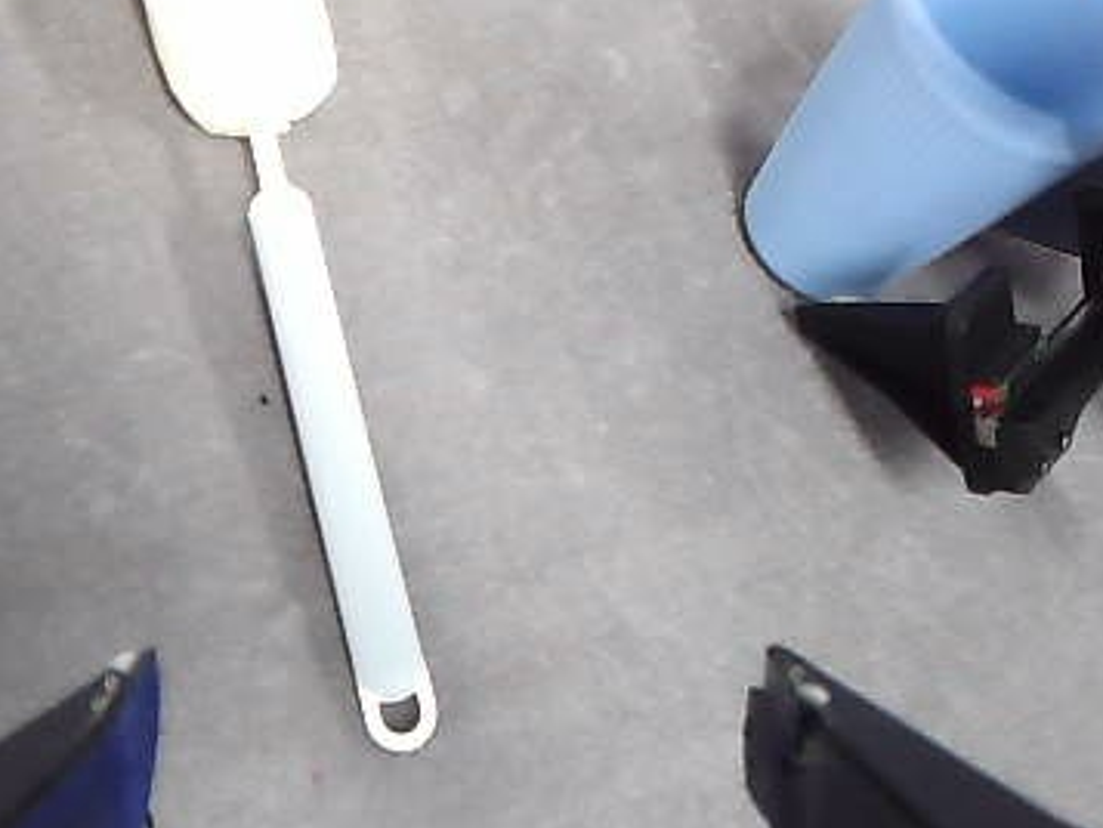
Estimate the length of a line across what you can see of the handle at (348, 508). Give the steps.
True size ≈ 18.2 cm
Endpoints: (261, 152), (408, 749)
Size in pixels = sqrt((408 - 261)^2 + (749 - 152)^2) = 615 px
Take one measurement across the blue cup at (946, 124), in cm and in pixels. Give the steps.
True size ≈ 7.0 cm
Endpoints: (832, 55), (1048, 186)
Size in pixels = sqrt((1048 - 832)^2 + (186 - 55)^2) = 253 px
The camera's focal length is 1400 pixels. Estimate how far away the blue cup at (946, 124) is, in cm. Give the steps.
Depth = focal length * true size / size in pixels = 1400 * 7.0 / 253 = 38.7 cm
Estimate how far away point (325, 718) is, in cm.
36.9
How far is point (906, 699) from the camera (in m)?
0.407
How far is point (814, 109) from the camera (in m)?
0.418
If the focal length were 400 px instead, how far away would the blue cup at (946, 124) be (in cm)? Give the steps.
Depth = focal length * true size / size in pixels = 400 * 7.0 / 253 = 11.1 cm
